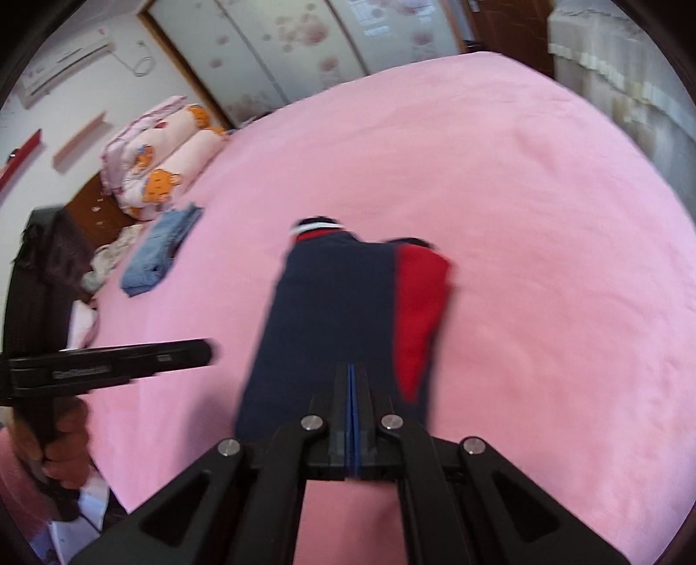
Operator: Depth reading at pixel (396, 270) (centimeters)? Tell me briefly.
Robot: The distance from the camera to pixel (396, 270) is 18.9 centimetres.
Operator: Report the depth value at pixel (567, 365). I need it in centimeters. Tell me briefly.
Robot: The depth of pixel (567, 365) is 12.3 centimetres.
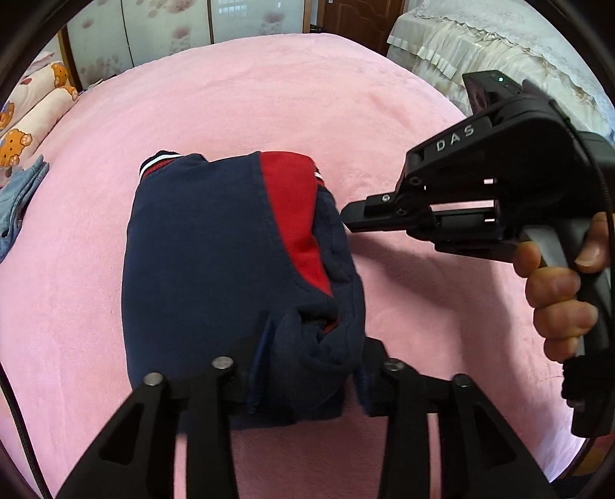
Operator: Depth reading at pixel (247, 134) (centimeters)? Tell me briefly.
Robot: The distance from the camera to pixel (247, 134) is 21.4 centimetres.
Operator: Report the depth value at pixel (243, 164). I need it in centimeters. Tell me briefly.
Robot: The depth of pixel (243, 164) is 12.5 centimetres.
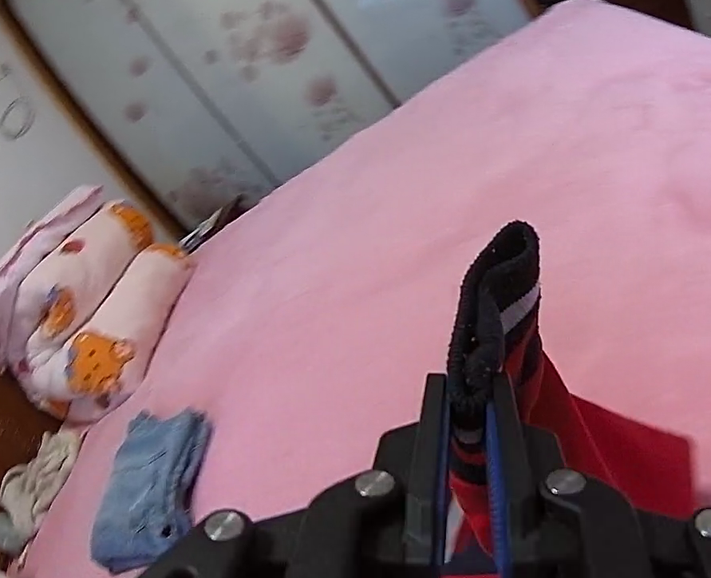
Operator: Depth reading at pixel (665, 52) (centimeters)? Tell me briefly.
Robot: The distance from the camera to pixel (665, 52) is 58.2 centimetres.
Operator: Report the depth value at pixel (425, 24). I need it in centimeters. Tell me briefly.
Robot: The depth of pixel (425, 24) is 177.6 centimetres.
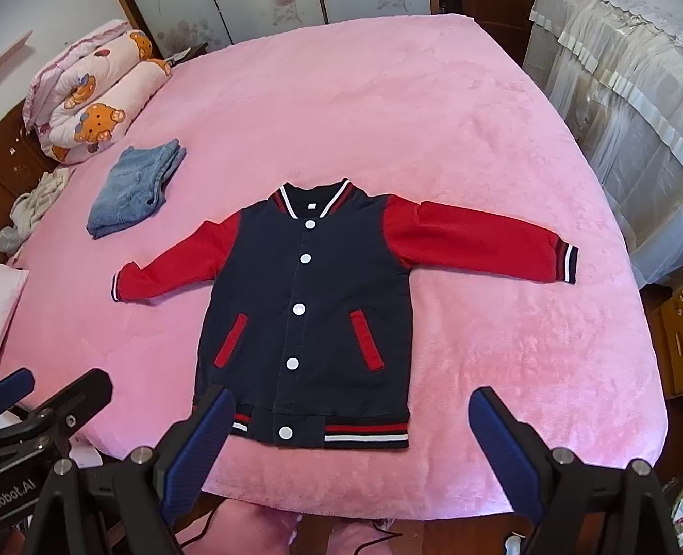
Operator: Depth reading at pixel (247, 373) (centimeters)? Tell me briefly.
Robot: The distance from the camera to pixel (247, 373) is 39.6 centimetres.
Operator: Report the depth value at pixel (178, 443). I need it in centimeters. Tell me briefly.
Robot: The depth of pixel (178, 443) is 7.4 centimetres.
